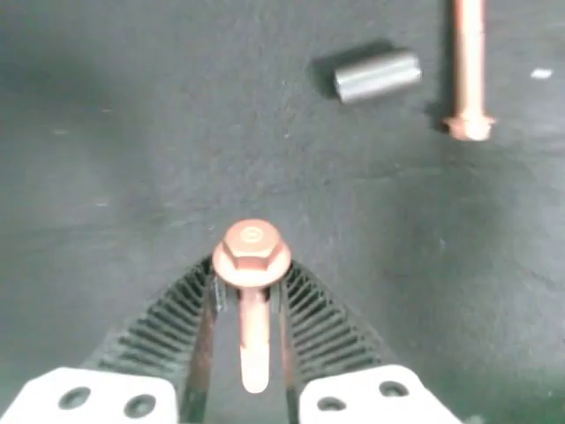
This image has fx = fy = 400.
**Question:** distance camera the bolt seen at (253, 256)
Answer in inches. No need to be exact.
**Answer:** 4

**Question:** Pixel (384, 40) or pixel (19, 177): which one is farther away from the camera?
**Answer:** pixel (19, 177)

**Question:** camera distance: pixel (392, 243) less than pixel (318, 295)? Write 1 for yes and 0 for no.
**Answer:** 0

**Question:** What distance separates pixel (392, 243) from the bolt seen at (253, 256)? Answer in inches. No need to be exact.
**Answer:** 5

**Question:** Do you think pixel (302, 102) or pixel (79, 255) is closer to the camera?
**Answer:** pixel (302, 102)

